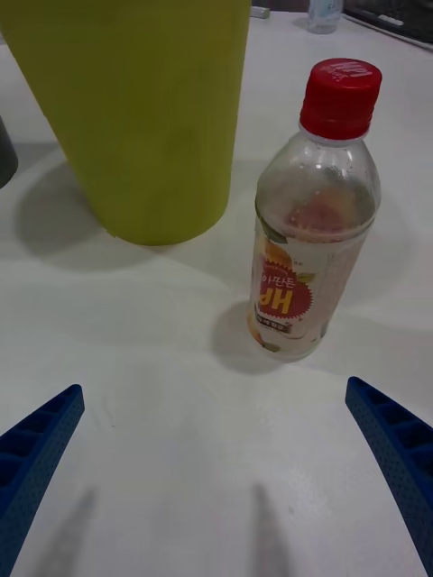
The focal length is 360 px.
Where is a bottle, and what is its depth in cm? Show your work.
Position in the image: (311, 224)
Opposite edges: (257, 182), (369, 231)
Size in the image = √((369 - 257)² + (231 - 182)²) = 122 px
Real size ≈ 6.5 cm
Distance from the camera = focal length × real size / size in the image = 360 × 6.5 / 122 = 19.2 cm
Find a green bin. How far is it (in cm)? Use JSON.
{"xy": [135, 109], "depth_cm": 25.2}
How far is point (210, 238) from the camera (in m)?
0.38
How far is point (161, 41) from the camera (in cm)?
21.9
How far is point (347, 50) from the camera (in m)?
0.64
